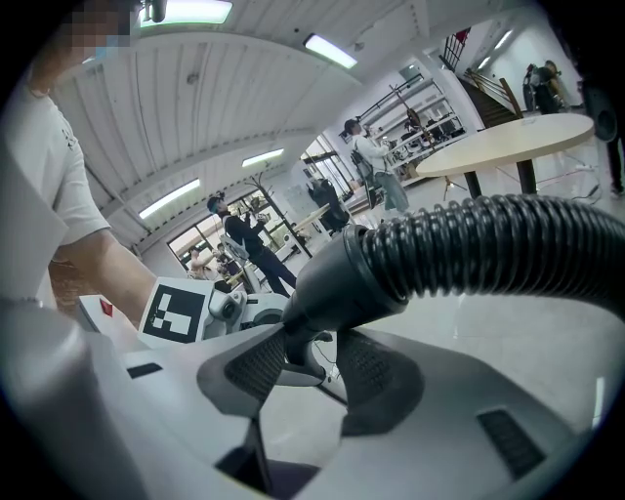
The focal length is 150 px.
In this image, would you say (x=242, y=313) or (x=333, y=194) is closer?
(x=242, y=313)

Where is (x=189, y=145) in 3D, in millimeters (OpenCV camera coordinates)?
(-1880, -1678, 1596)

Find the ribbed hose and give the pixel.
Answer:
[498,249]

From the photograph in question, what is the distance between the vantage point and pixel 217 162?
95.17 inches

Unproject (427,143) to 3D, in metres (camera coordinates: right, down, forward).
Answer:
(2.394, -2.290, 2.145)

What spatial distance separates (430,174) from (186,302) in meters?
0.84

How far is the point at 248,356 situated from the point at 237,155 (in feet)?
12.35

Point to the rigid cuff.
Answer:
(337, 284)

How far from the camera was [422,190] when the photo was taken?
7.190ft

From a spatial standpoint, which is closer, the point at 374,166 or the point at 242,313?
the point at 242,313

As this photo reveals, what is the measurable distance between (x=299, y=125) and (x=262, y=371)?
4442mm

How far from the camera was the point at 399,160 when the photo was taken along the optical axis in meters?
2.70

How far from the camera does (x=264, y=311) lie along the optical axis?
16.9 centimetres

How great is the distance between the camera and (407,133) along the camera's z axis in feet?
7.45

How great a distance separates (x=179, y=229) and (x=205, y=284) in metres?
4.45

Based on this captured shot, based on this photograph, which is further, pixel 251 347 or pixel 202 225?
pixel 202 225

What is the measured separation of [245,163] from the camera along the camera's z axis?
104.47 inches

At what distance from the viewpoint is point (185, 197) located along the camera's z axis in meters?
2.63

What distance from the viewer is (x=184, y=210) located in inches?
117.48
